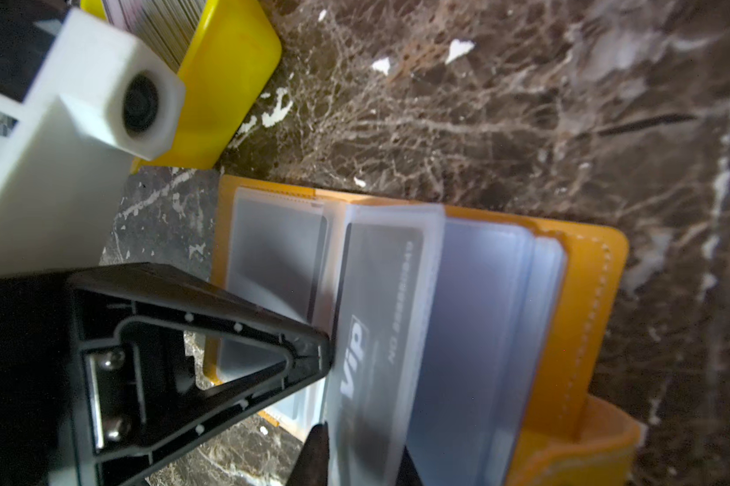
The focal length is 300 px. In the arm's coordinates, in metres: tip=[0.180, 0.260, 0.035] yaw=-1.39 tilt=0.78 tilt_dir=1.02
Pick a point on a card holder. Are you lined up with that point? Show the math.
Card holder: pixel (591, 277)
Going straight down, the gripper lands at: (347, 439)
Gap right in the picture ~ 0.063 m
Gap up in the picture ~ 0.048 m
Picture right, in the arm's axes = (cos(yaw), sin(yaw)) = (cos(-1.39), sin(-1.39)) = (0.180, -0.984)
Picture up, in the arm's axes = (-sin(yaw), cos(yaw)) = (0.984, 0.180)
Move = gap right * picture right + gap up * picture up = 0.063 * (0.180, -0.984) + 0.048 * (0.984, 0.180) = (0.059, -0.053) m
New position = tip + move = (0.180, 0.260) + (0.059, -0.053) = (0.239, 0.207) m
Length of the move = sqrt(0.059**2 + (-0.053)**2) = 0.079 m
Lined up (within 0.02 m)? 0.079 >= 0.02, so no
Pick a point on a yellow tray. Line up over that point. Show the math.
Yellow tray: pixel (228, 85)
Going straight down, the gripper lands at: (347, 439)
Gap right in the picture ~ -0.063 m
Gap up in the picture ~ 0.127 m
Picture right, in the arm's axes = (cos(yaw), sin(yaw)) = (cos(-1.39), sin(-1.39)) = (0.180, -0.984)
Picture up, in the arm's axes = (-sin(yaw), cos(yaw)) = (0.984, 0.180)
Move = gap right * picture right + gap up * picture up = -0.063 * (0.180, -0.984) + 0.127 * (0.984, 0.180) = (0.114, 0.085) m
New position = tip + move = (0.180, 0.260) + (0.114, 0.085) = (0.294, 0.345) m
Length of the move = sqrt(0.114**2 + 0.085**2) = 0.142 m
Lined up before moving (within 0.02 m)? 0.142 >= 0.02, so no
